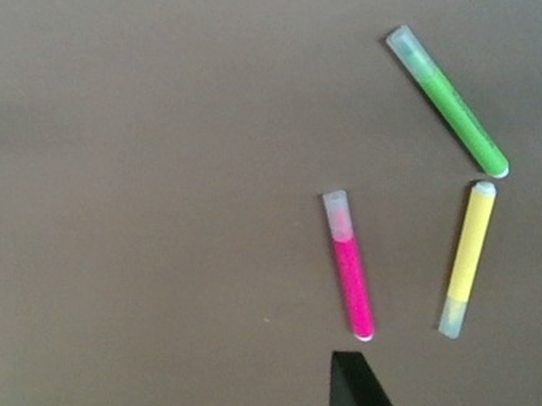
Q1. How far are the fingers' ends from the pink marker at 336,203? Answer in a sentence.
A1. The pink marker at 336,203 is located 29.7cm from the end effector's fingertips.

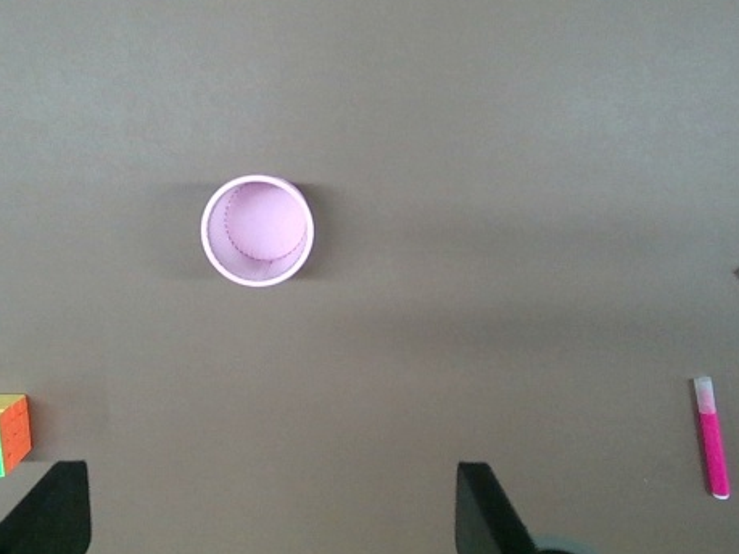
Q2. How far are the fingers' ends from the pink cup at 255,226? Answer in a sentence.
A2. The pink cup at 255,226 is located 44.1cm from the end effector's fingertips.

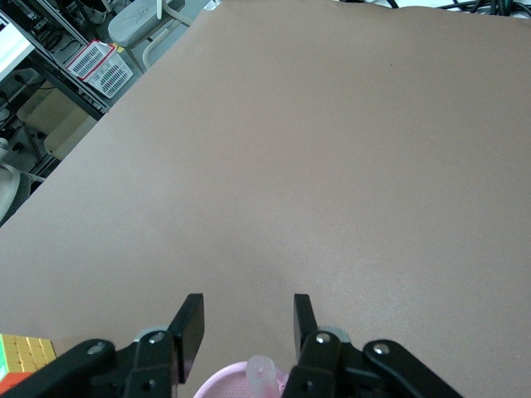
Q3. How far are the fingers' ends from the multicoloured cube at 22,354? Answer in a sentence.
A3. The multicoloured cube at 22,354 is located 33.5cm from the end effector's fingertips.

